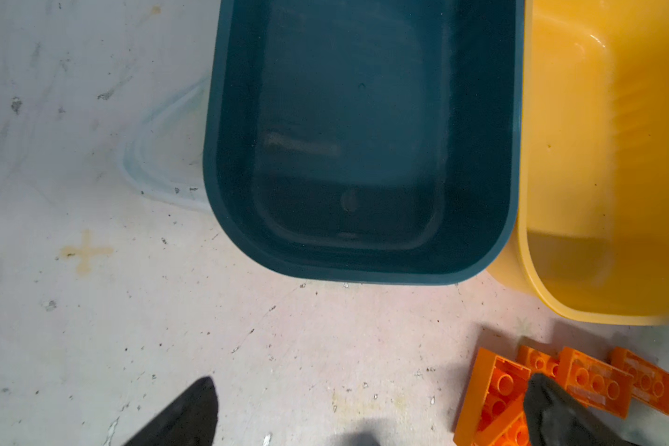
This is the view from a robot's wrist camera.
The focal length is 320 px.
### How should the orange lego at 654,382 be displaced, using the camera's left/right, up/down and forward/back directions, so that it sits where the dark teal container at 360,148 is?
left by 25 cm, up by 18 cm and back by 4 cm

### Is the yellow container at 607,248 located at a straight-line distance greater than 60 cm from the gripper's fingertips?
no

